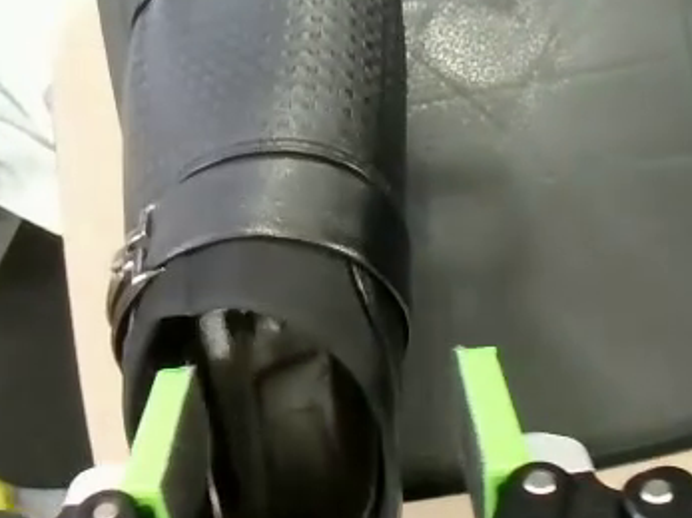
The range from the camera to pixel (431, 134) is 237 mm.
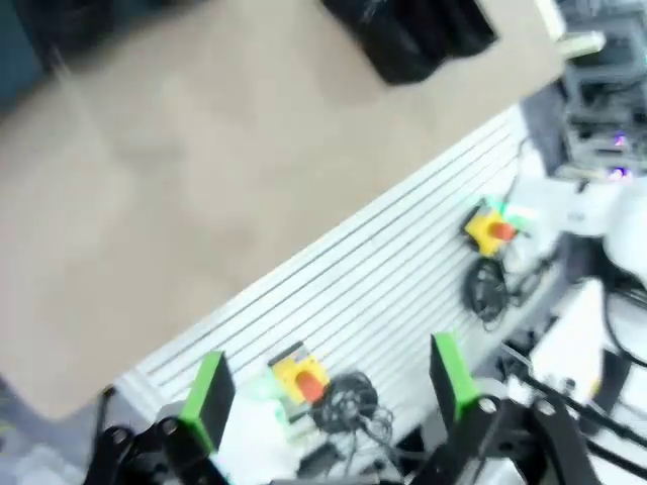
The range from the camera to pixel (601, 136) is 2015 mm.
